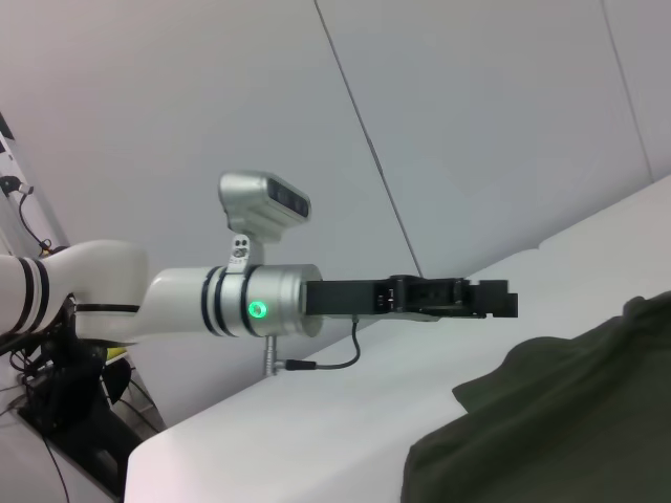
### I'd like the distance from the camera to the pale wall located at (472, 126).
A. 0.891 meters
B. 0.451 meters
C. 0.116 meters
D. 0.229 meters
A.

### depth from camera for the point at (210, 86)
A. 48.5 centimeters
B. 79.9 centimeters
B.

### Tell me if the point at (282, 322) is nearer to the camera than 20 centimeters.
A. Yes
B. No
B.

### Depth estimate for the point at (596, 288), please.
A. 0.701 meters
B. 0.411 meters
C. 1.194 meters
A.

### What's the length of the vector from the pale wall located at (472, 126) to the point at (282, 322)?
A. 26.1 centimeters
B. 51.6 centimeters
B.

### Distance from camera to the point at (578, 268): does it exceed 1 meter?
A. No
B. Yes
A.

